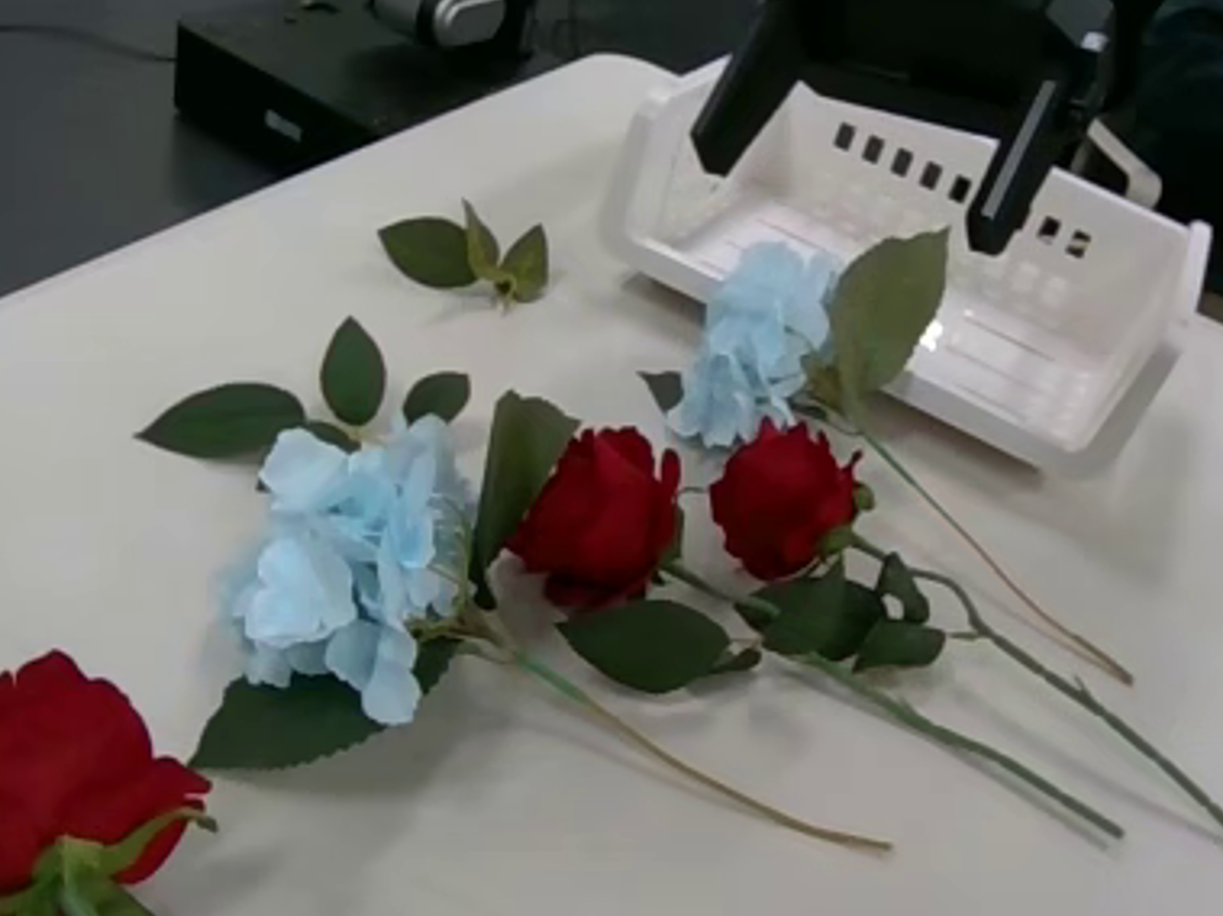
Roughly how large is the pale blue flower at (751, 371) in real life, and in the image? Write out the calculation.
Physical size: about 11.5 cm
Edge pixels: (727, 445), (792, 249)
Size in the image = sqrt((792 - 727)^2 + (445 - 249)^2) = 206 px
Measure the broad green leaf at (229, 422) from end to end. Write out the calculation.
Physical size: about 6.7 cm
Edge pixels: (156, 422), (304, 422)
Size in the image = 304 - 156 = 148 px
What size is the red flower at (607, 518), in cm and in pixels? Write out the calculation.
Physical size: about 8.4 cm
Edge pixels: (556, 604), (650, 446)
Size in the image = sqrt((650 - 556)^2 + (604 - 446)^2) = 184 px
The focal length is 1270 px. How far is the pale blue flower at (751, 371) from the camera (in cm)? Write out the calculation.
Depth = focal length * physical size / size in the image = 1270 * 11.5 / 206 = 70.9 cm
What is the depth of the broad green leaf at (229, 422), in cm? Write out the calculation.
Depth = focal length * physical size / size in the image = 1270 * 6.7 / 148 = 57.5 cm
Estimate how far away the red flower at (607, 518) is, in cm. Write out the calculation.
Depth = focal length * physical size / size in the image = 1270 * 8.4 / 184 = 58.0 cm
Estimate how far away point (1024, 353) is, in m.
0.923
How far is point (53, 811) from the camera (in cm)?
37.0
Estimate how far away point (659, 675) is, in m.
0.546
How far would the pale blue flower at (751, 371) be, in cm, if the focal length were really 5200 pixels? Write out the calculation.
Depth = focal length * physical size / size in the image = 5200 * 11.5 / 206 = 290.3 cm
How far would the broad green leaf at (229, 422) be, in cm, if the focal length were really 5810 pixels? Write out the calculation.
Depth = focal length * physical size / size in the image = 5810 * 6.7 / 148 = 263.0 cm
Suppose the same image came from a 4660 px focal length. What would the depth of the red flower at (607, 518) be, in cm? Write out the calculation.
Depth = focal length * physical size / size in the image = 4660 * 8.4 / 184 = 212.7 cm
